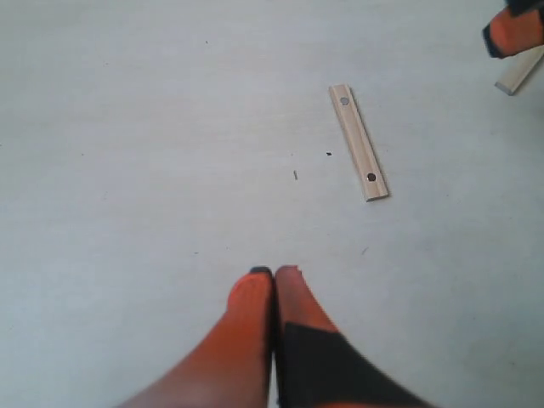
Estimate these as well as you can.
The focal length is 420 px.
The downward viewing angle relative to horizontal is 70 degrees.
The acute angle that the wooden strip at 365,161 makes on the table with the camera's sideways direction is 77 degrees.
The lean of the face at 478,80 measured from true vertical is 90 degrees.
